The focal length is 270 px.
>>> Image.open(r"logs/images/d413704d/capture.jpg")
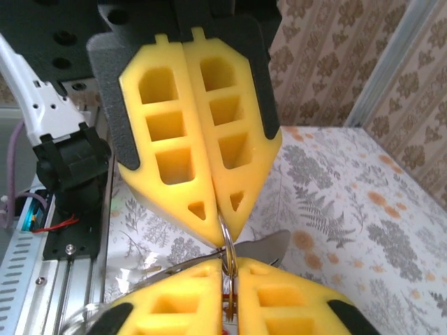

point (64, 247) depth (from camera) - 38.6 cm
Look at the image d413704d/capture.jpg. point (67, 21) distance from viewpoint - 8.5 cm
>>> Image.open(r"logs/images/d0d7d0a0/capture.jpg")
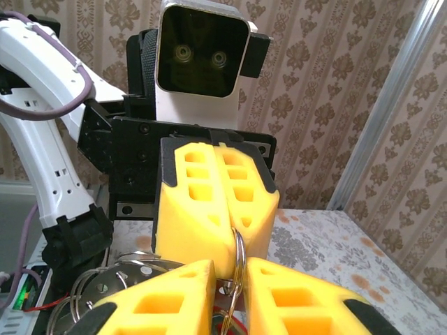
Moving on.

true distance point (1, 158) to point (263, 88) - 65.6 cm
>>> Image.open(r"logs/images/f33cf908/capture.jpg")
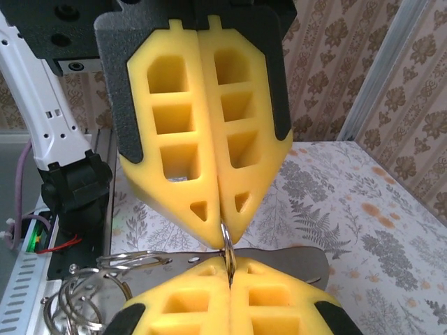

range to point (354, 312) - 41.9 cm
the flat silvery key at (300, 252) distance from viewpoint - 49.2 cm
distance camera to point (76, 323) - 33.9 cm
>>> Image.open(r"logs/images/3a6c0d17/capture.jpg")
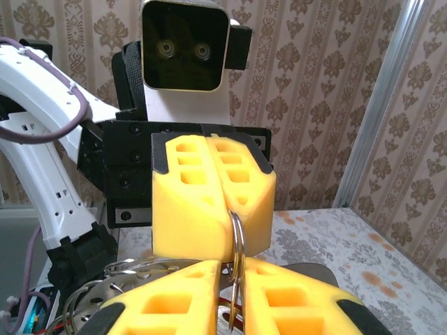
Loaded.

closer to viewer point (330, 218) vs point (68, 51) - point (68, 51)
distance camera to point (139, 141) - 14.6 cm
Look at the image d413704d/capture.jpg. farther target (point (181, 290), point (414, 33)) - point (414, 33)
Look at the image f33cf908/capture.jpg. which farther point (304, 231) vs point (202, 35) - point (304, 231)
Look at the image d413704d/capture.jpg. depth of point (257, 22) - 8.6 cm
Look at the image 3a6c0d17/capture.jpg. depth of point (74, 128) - 27.2 cm
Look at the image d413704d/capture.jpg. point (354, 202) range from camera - 57.7 cm
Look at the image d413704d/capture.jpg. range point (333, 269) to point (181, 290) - 44.2 cm
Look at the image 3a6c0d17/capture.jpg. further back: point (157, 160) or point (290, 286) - point (157, 160)
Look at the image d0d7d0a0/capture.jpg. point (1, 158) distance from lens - 63.4 cm
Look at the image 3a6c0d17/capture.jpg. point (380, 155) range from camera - 82.6 cm
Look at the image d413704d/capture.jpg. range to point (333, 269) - 44.6 cm
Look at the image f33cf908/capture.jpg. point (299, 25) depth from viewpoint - 66.2 cm
